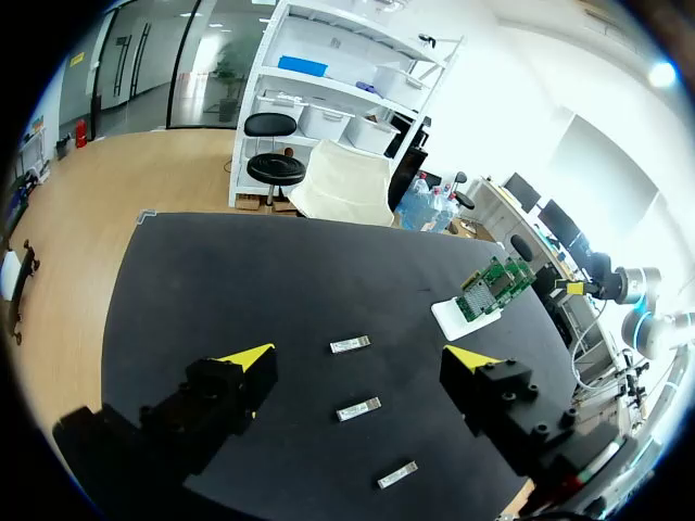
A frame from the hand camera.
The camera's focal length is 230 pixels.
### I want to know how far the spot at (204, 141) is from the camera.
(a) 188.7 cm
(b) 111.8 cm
a

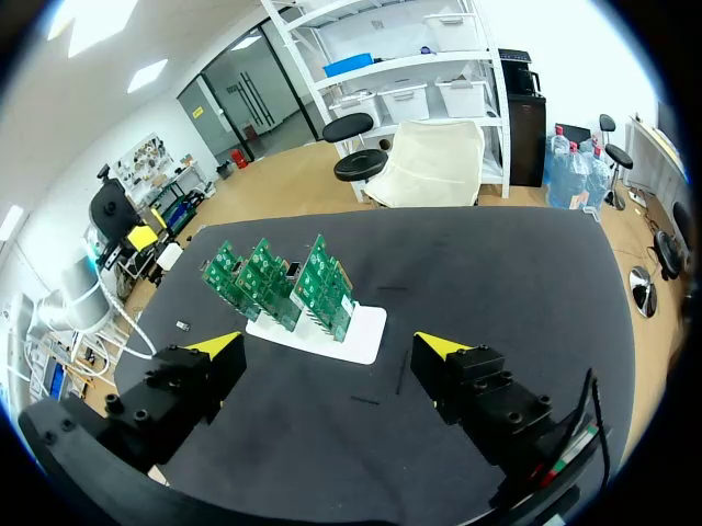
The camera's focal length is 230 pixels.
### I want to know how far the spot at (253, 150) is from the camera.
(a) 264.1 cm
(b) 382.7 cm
b

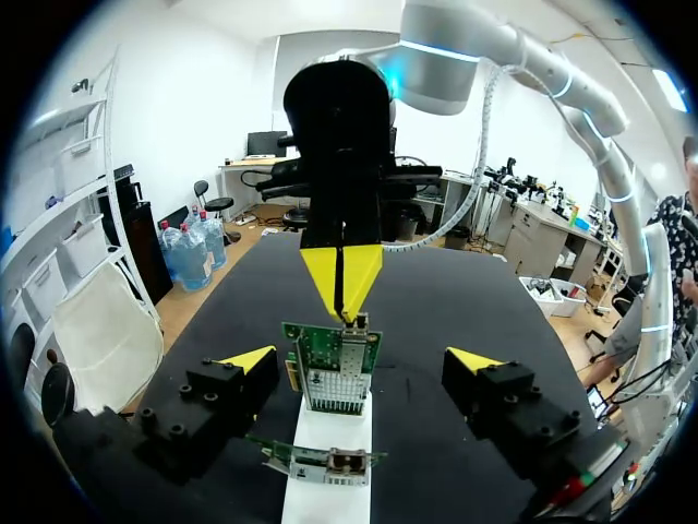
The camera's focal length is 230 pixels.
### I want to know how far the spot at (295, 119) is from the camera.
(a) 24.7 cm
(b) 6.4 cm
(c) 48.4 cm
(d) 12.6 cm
d

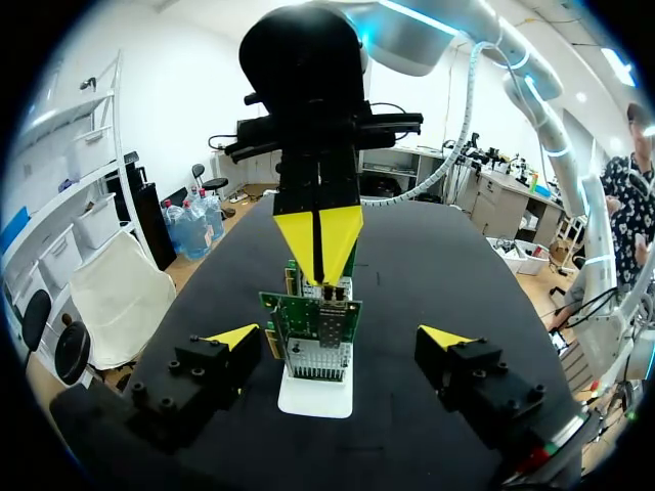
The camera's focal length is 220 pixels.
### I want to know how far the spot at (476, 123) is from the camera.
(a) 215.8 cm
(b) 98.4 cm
a

